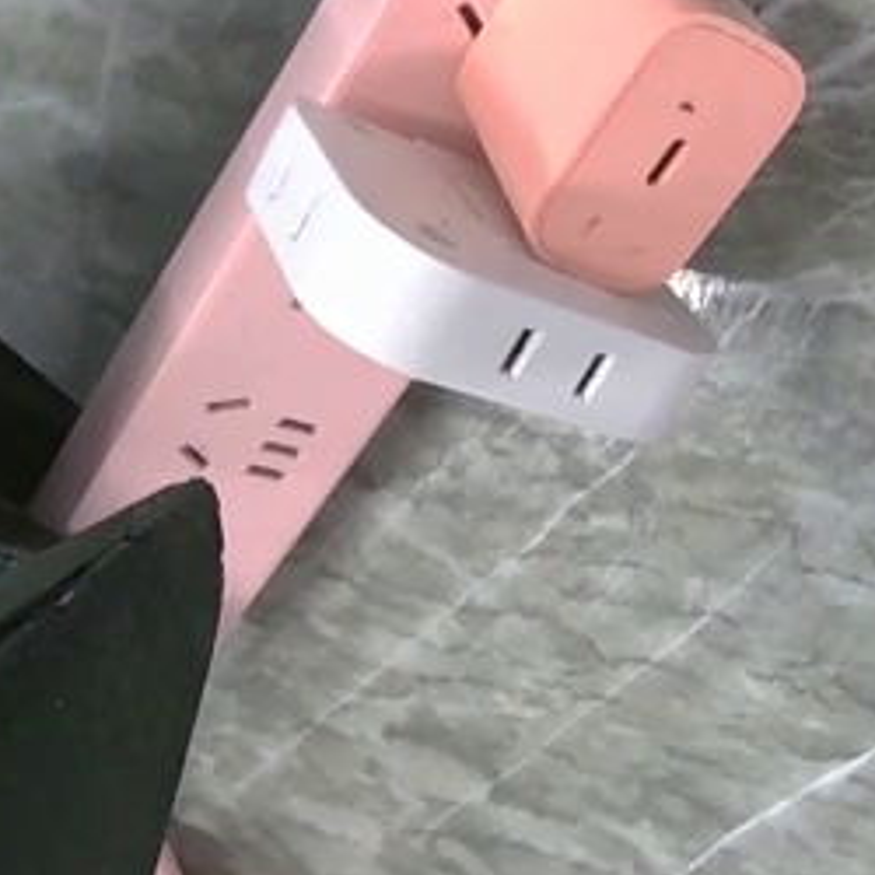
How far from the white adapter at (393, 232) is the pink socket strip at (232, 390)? 80 mm
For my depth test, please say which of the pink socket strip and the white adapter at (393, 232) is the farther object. the pink socket strip
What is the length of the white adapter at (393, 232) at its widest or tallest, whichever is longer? 71 mm
